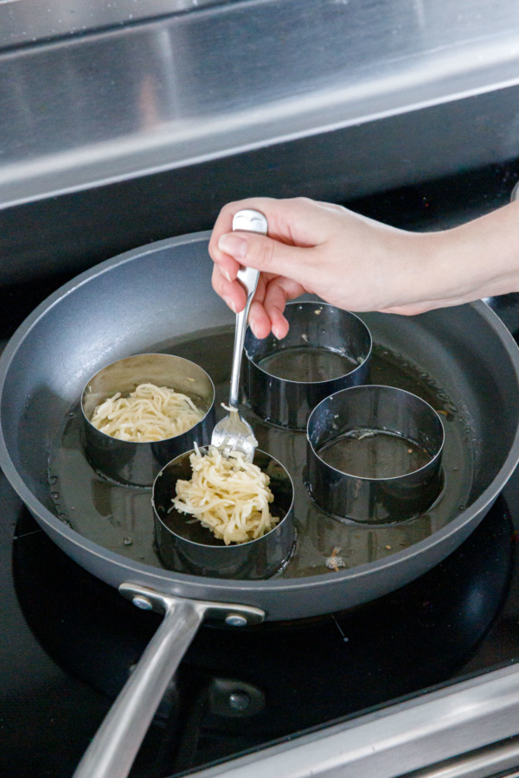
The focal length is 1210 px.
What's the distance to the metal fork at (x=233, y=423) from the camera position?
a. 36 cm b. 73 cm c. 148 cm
b
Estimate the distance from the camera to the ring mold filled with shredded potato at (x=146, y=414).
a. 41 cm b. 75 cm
b
